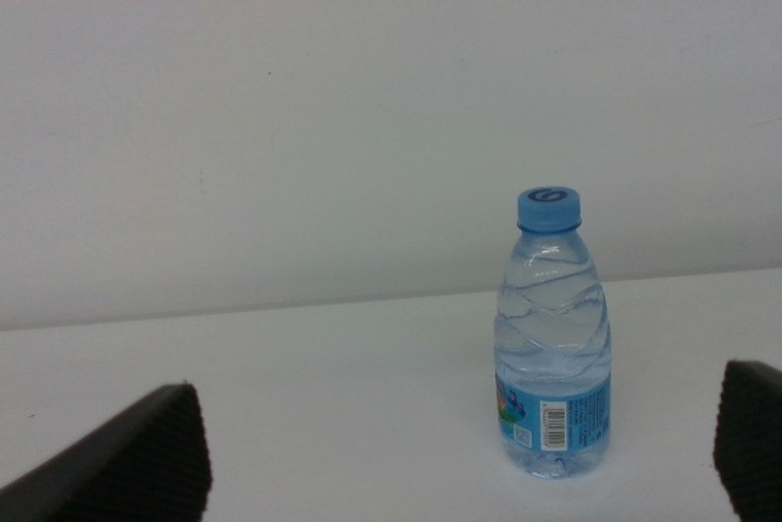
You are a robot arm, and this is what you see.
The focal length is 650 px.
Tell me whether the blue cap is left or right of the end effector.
I'm going with right.
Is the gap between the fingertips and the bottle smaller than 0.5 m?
yep
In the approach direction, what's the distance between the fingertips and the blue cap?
Estimated 0.204 m.
